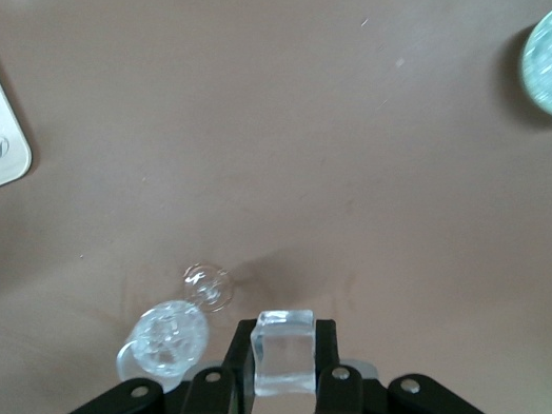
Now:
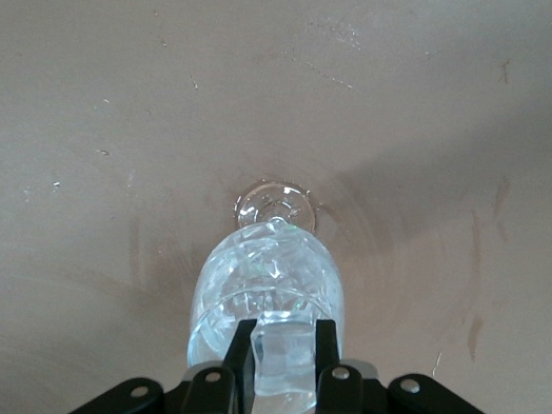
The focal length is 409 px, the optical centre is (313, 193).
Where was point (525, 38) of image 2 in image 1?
[361, 189]
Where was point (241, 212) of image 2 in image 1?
[187, 280]
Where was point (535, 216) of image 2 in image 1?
[373, 298]
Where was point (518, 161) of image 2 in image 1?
[360, 262]
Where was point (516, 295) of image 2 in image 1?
[363, 348]
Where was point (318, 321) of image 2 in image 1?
on the gripper
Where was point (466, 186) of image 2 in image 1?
[326, 276]
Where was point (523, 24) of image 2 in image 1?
[359, 181]
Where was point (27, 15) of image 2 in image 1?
[74, 164]
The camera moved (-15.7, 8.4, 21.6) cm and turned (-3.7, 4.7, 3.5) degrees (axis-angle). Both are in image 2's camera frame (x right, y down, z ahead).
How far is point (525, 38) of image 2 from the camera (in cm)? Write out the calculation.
Same point in image 1: (361, 189)
Lens distortion: small
Corrected for the turn = (361, 189) rotated by (3.7, -4.7, -3.5) degrees = (326, 161)
Parallax in x = 326 - 525 = -199 px
Pixels from centre = 326 - 313 = 13 px
Depth = (focal length * move right - pixels from centre * move ahead) / parallax = (409 * (-15.7) - 13 * 21.6) / (-199) = (-6421.3 - 280.8) / (-199) = -6702.1 / (-199) = 33.7 cm
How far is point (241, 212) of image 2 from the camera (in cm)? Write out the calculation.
Same point in image 1: (187, 280)
Lens distortion: small
Corrected for the turn = (187, 280) rotated by (3.7, -4.7, -3.5) degrees = (156, 263)
Parallax in x = 156 - 241 = -85 px
Pixels from centre = 156 - 313 = -157 px
Depth = (focal length * move right - pixels from centre * move ahead) / parallax = (409 * (-15.7) - (-157) * 21.6) / (-85) = (-6421.3 - (-3391.2)) / (-85) = -3030.1 / (-85) = 35.6 cm
